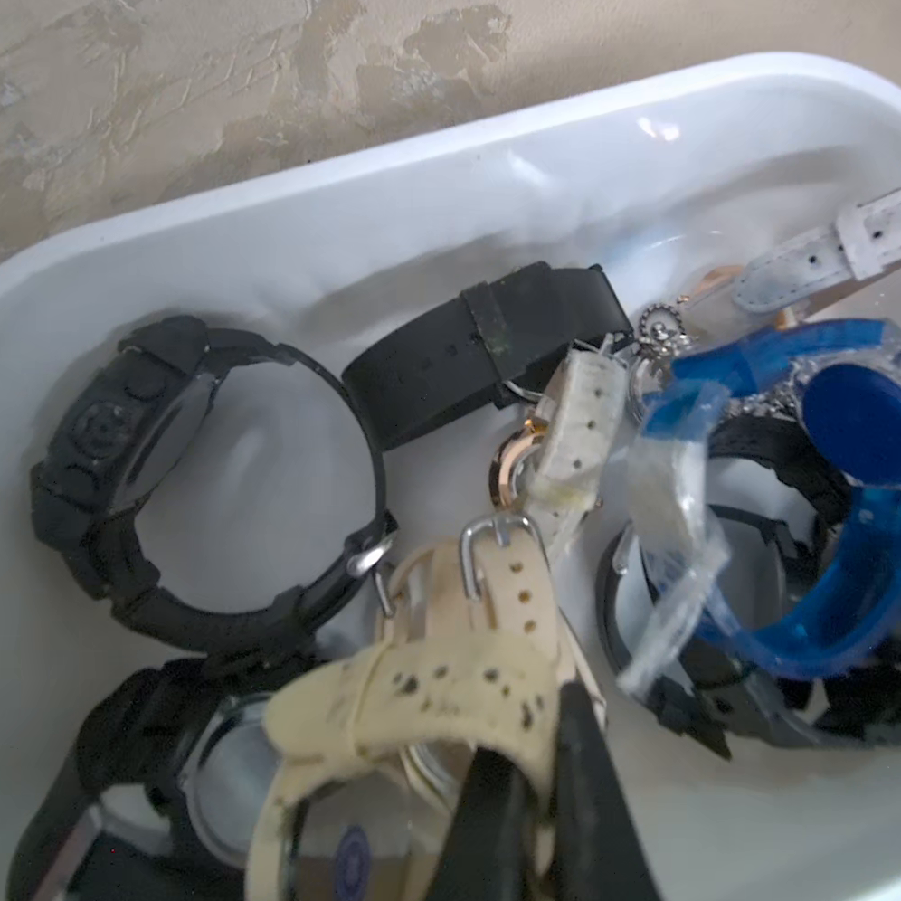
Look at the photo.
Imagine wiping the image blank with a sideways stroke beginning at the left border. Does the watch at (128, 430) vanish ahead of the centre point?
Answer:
yes
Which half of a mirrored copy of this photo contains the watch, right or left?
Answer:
right
